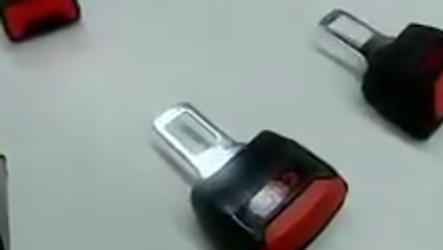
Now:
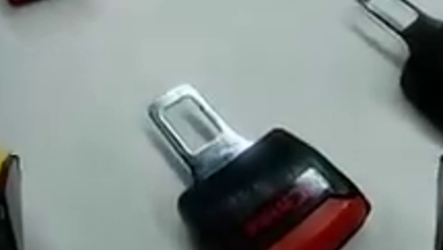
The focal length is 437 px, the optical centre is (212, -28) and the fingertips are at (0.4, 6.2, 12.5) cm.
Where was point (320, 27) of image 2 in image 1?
[288, 48]
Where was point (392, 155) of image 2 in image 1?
[359, 148]
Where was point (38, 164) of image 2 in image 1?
[56, 177]
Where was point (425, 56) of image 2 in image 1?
[380, 67]
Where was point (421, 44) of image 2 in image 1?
[377, 57]
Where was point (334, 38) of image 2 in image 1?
[301, 56]
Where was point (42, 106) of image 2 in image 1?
[52, 127]
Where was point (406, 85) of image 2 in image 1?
[367, 91]
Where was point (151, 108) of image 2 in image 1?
[153, 123]
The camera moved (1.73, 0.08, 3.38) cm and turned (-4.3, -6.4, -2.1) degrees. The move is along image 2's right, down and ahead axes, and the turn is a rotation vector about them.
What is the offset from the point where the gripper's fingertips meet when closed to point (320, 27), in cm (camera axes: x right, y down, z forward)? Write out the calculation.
In image 1: (288, 48)
Lens distortion: small
With the camera's turn undone = (288, 48) rotated by (4.3, 6.4, 2.1) degrees = (336, 20)
Disparity in x = 336 − 320 = 16 px
Pixels from centre = 336 − 212 = 124 px
Depth = (focal length × move right − pixels from centre × move ahead) / disparity = (437 × 1.73 − 124 × 3.38) / 16 = (756.01 − 419.12) / 16 = 336.89 / 16 = 21.1 cm
Right of the camera ≈ 5.4 cm
Down from the camera ≈ 2.7 cm
From the fingertips = (right, down, depth) − fingertips = (5.4, 2.7, 21.1) − (0.4, 6.2, 12.5) = (5.0, -3.5, 8.6) cm
Is that point where the fingertips would close? no
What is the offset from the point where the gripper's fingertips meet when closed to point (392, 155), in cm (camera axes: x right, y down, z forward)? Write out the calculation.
In image 1: (359, 148)
Lens distortion: large, but it mostly cancels out here
With the camera's turn undone = (359, 148) rotated by (4.3, 6.4, 2.1) degrees = (404, 124)
Disparity in y = 124 − 155 = -31 px
Pixels from centre = 124 − (-28) = 152 px
Depth = (focal length × move down − pixels from centre × move ahead) / disparity = (437 × 0.08 − 152 × 3.38) / (-31) = (34.96 − 513.76) / (-31) = -478.8 / (-31) = 15.4 cm
Right of the camera ≈ 7.3 cm
Down from the camera ≈ 7.4 cm
From the fingertips = (right, down, depth) − fingertips = (7.3, 7.4, 15.4) − (0.4, 6.2, 12.5) = (6.9, 1.2, 2.9) cm
Is that point where the fingertips would close? no
